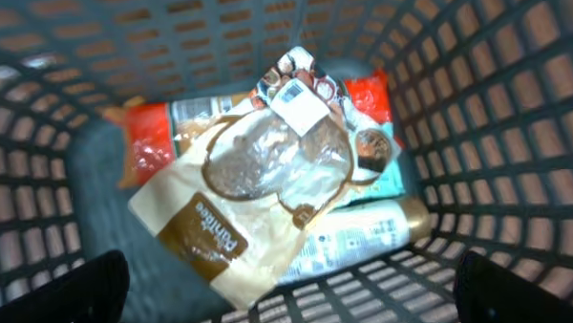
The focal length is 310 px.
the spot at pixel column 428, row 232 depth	315 millimeters.
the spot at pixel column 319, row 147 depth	295 millimeters.
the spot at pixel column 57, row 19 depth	194 millimeters.
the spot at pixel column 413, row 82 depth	317 millimeters.
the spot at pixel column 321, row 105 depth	299 millimeters.
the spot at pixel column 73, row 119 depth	300 millimeters.
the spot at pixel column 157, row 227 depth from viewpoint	291 millimeters.
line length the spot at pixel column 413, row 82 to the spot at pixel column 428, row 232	154 millimeters.
